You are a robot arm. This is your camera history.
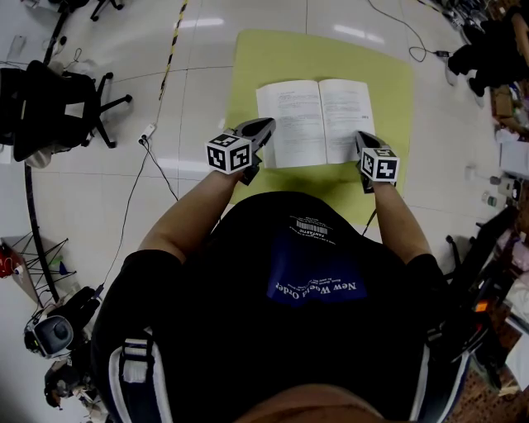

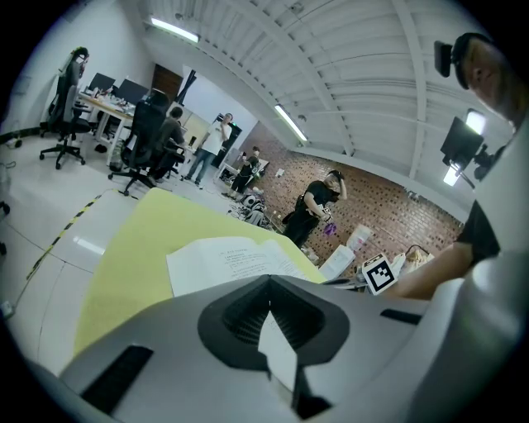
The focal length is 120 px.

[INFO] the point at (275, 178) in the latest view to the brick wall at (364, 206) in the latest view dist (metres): 2.9
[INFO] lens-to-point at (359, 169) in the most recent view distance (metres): 2.4
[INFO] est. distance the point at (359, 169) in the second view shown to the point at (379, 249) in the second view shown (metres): 1.8
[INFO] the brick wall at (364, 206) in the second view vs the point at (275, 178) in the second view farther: point at (275, 178) in the second view
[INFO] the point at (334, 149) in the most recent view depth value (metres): 3.0
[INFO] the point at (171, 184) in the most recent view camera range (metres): 1.9
